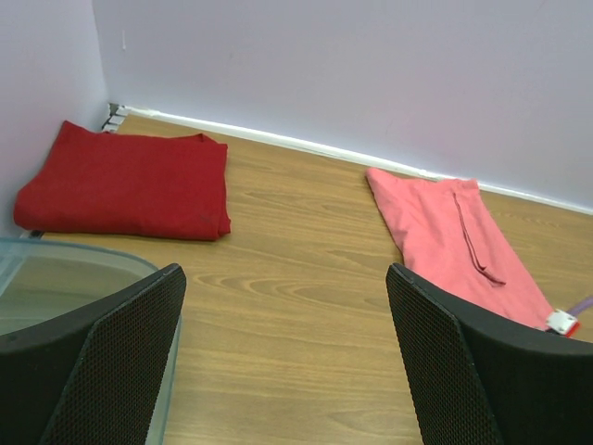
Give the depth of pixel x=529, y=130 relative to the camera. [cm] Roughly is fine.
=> 67 cm
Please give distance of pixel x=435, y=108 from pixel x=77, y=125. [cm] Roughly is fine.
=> 59 cm
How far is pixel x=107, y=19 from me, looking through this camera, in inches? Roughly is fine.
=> 22 in
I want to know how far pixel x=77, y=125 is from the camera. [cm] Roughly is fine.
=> 54 cm
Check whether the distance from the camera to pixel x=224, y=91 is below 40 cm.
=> no
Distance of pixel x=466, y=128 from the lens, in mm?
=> 676 mm
